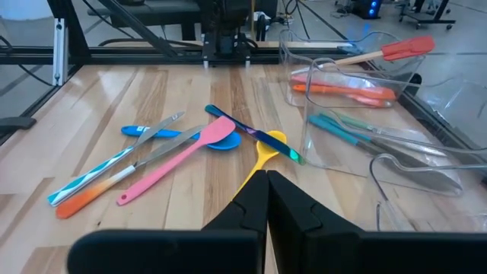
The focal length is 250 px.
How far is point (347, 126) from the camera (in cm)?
44.8
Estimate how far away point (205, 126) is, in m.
0.408
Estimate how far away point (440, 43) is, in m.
3.454
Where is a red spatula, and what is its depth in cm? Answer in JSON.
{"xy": [418, 46], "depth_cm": 47.5}
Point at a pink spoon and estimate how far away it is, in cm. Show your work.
Location: (217, 130)
Opposite edges: (120, 196), (231, 121)
Apparent span = √((231 − 120)² + (196 − 121)²) = 134 px
True span ≈ 19.7 cm
Distance from the camera = focal length × true span ÷ apparent span = 250 × 19.7 ÷ 134 = 36.8 cm
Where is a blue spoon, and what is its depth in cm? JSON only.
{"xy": [132, 130], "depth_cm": 40.8}
